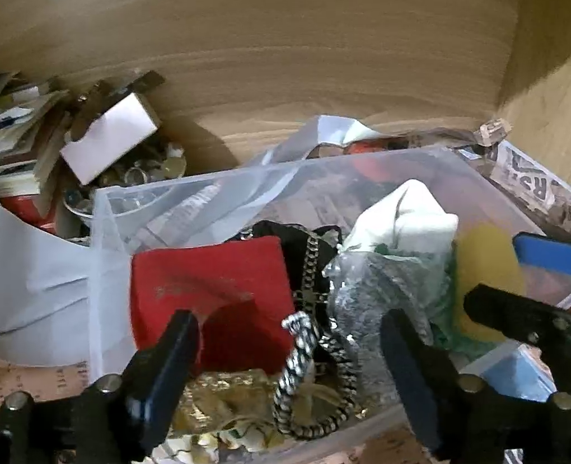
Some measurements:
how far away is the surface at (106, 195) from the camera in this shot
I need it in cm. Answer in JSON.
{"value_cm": 17.4}

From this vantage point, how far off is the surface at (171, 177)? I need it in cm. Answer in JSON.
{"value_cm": 25.4}

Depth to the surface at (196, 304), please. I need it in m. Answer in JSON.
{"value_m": 0.143}

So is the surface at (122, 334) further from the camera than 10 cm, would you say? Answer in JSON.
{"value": true}

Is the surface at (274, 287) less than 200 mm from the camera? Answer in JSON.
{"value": true}

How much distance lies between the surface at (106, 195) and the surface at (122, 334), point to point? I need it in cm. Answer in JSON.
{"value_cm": 8.2}

